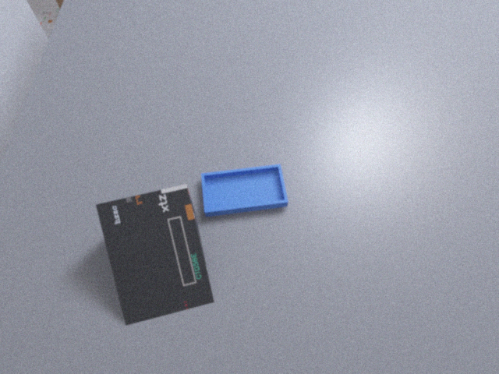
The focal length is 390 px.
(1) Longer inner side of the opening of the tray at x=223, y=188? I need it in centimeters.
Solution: 7.8 cm.
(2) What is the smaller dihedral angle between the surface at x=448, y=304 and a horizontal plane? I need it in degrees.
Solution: 0 degrees.
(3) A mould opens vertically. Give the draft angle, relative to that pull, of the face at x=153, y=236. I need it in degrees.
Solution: 60 degrees.
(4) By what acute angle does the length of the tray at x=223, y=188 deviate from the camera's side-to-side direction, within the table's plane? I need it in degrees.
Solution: 8 degrees.
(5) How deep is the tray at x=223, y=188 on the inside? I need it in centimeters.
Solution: 0.8 cm.
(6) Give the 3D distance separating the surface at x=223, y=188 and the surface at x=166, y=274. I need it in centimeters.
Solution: 10.7 cm.
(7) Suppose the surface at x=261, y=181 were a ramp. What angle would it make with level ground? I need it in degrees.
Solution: 0 degrees.
